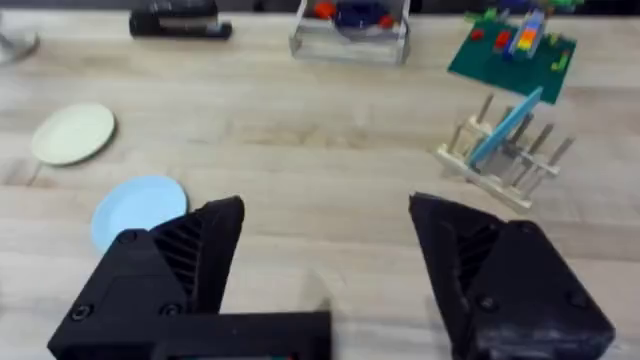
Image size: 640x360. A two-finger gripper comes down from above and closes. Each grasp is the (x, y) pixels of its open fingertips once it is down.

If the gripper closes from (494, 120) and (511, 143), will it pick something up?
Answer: Yes

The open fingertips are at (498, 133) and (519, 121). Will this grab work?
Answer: No

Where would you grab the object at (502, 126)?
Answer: [[495, 121], [523, 134]]

